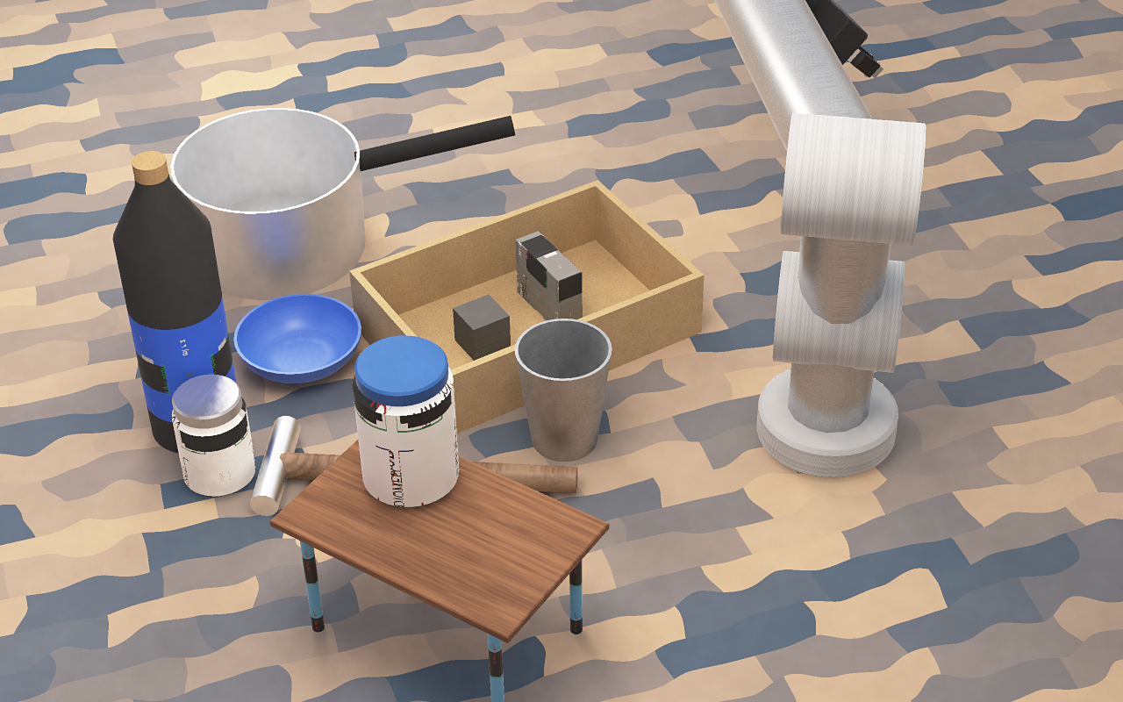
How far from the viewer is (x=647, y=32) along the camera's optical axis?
2422 mm

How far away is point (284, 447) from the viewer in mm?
1788

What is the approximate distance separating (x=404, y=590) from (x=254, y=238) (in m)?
0.572

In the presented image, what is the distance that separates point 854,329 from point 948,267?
15.21 inches

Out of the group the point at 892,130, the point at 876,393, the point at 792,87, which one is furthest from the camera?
the point at 876,393

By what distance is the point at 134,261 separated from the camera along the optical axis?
1.675 m

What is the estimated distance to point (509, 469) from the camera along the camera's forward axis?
5.774ft

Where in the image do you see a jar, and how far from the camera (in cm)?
(405, 421), 150.3 cm

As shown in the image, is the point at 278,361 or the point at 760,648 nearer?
the point at 760,648

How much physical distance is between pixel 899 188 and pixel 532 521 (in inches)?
15.96

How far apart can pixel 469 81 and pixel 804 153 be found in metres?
0.872

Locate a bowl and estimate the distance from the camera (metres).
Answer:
(297, 338), 1.946 metres

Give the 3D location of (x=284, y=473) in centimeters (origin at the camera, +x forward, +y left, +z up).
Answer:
(176.9, 26.0, -11.5)

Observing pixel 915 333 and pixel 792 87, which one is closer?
pixel 792 87

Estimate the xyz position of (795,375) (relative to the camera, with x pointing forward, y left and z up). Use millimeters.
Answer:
(1767, -220, -23)

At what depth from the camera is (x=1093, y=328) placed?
1.948 m

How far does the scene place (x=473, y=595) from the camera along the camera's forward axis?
1494 mm

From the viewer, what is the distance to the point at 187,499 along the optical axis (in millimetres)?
1770

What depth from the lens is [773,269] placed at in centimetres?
203.2
